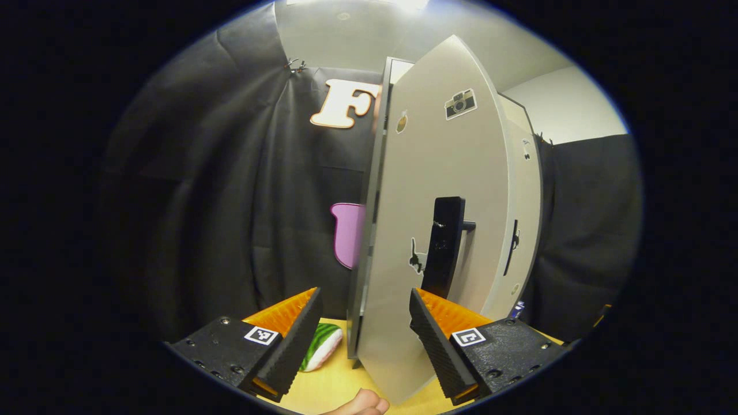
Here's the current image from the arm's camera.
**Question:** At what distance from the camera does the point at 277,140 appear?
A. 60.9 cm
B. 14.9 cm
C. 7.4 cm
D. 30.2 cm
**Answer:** A

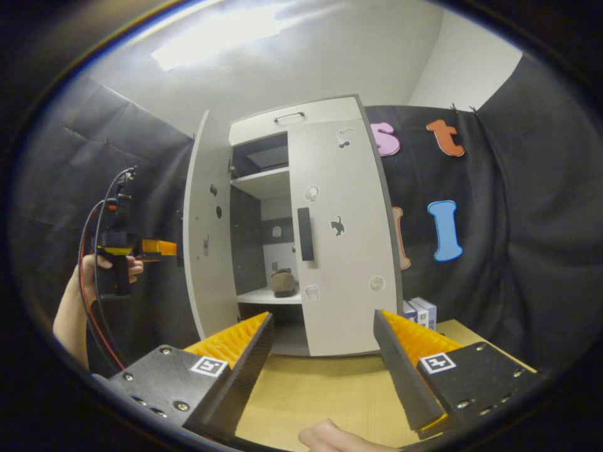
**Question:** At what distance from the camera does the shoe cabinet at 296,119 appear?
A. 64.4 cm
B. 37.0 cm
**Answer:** A

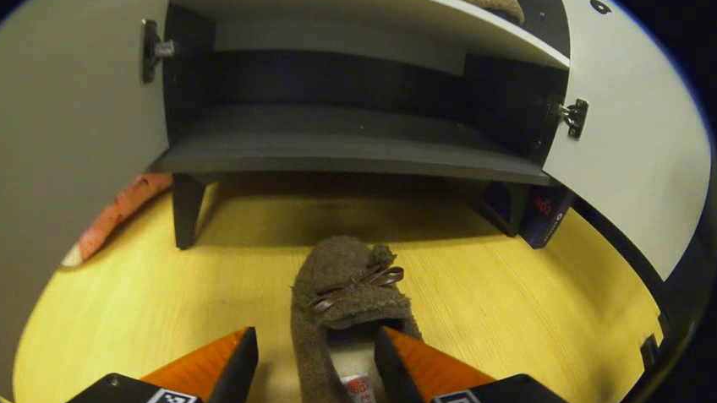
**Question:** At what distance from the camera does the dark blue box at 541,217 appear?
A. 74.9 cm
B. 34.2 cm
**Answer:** B

